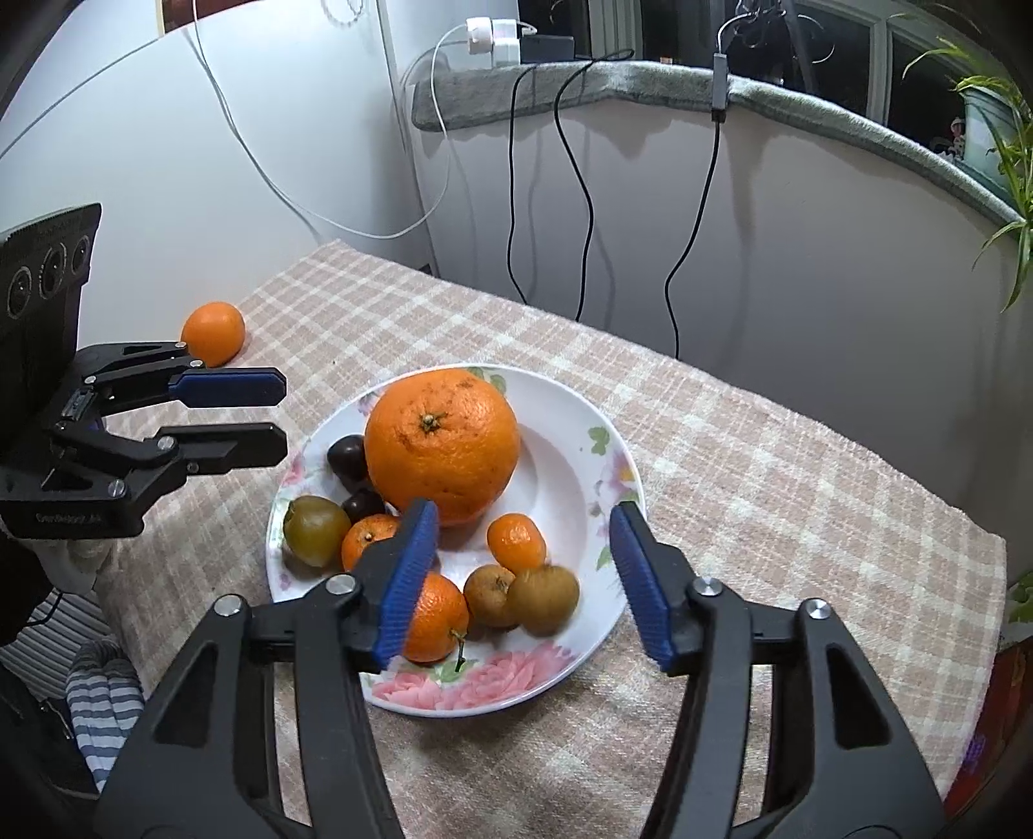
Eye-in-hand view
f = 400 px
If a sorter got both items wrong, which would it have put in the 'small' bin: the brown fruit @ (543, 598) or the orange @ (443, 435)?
the orange
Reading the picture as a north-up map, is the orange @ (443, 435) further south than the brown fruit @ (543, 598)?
no
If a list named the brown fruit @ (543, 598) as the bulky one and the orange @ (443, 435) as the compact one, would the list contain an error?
yes
